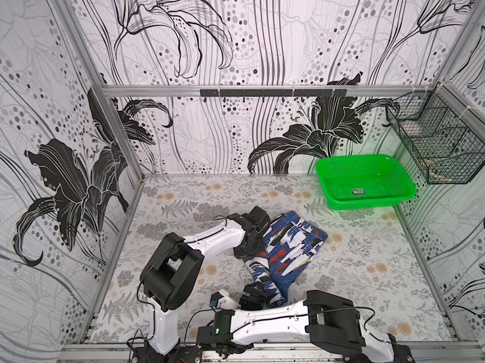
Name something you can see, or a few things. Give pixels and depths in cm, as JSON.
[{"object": "green plastic basket", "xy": [348, 182], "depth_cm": 120.2}, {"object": "black wire basket", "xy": [442, 137], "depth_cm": 90.5}, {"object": "black bar on rail", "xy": [213, 92], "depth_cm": 93.1}]
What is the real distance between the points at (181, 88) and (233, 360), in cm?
90.9
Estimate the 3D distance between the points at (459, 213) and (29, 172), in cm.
126.1
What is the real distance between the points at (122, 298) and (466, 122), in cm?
122.3
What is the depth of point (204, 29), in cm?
80.6
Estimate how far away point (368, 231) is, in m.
1.043
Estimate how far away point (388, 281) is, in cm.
90.4
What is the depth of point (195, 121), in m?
1.062
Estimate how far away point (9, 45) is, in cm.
59.1
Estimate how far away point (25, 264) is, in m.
0.652
